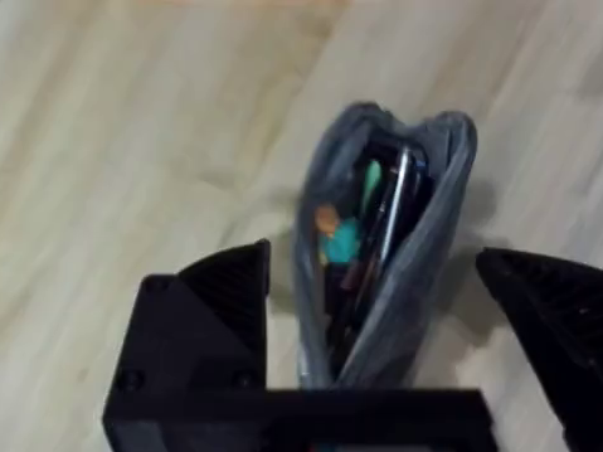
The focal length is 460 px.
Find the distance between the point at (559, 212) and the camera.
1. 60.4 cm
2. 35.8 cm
2. 35.8 cm
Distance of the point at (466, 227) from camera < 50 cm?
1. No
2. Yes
2. Yes
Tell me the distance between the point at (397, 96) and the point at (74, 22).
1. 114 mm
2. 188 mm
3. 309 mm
3. 309 mm
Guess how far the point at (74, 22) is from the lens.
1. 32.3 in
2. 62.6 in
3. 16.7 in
3. 16.7 in
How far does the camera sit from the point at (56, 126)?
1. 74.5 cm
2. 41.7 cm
2. 41.7 cm
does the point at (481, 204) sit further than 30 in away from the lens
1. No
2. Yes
1. No
